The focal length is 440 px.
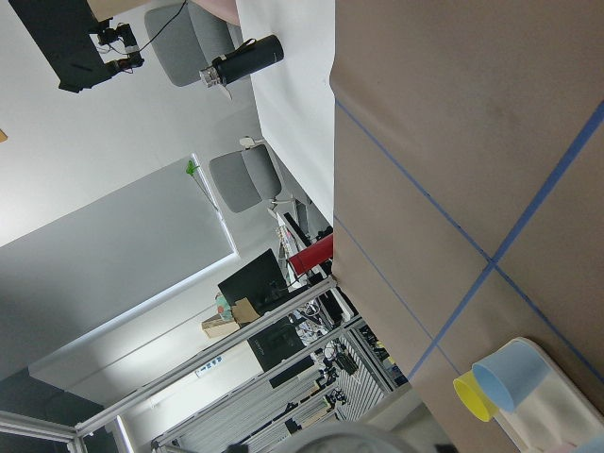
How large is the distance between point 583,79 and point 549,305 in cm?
30.2

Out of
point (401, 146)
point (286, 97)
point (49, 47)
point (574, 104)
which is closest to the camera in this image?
point (574, 104)

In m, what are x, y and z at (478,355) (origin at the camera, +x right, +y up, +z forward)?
(0.323, -0.241, 0.807)

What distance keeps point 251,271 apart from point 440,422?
47.89 inches

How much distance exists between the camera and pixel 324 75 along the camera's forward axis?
3.420 feet

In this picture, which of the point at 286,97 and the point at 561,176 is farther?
the point at 286,97

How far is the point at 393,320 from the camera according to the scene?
115.4 centimetres

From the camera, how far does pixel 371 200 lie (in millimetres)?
891

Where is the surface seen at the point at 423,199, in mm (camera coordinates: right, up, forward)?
(194, 41, 704)

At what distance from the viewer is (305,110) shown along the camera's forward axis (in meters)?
1.26

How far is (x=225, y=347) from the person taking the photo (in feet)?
4.57

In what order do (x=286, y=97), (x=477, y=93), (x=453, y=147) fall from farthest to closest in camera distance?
(x=286, y=97)
(x=453, y=147)
(x=477, y=93)

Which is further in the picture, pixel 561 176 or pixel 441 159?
pixel 441 159

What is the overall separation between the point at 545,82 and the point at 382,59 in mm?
256

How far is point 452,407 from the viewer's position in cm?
107.8

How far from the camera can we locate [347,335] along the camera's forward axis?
2004 millimetres

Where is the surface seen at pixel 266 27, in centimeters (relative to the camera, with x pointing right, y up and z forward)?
(-10.1, 54.7, 120.9)

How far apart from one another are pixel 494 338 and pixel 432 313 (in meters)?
0.18

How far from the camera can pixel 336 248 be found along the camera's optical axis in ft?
4.23

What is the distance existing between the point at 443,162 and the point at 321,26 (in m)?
0.50

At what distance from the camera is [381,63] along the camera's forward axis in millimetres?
617

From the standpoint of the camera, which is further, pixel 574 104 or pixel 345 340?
pixel 345 340

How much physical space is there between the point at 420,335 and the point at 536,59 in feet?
2.46
